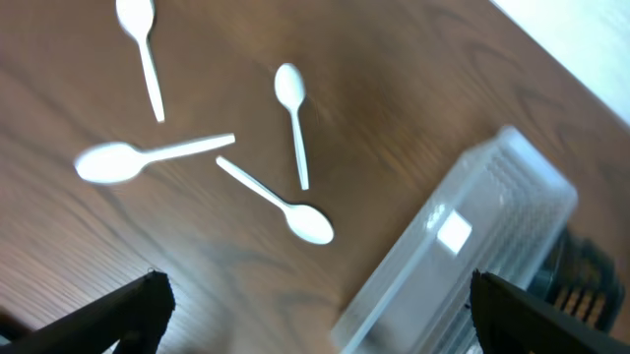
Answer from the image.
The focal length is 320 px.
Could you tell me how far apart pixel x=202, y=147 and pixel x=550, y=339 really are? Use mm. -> approx 376mm
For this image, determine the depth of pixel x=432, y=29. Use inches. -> 19.1in, roughly.
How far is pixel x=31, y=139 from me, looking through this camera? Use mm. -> Somewhere near 342mm.
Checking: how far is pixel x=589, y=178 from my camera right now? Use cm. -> It's roughly 51.8cm from the lens.
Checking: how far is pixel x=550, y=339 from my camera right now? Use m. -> Its depth is about 0.061m.
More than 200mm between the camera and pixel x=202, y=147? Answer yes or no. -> yes
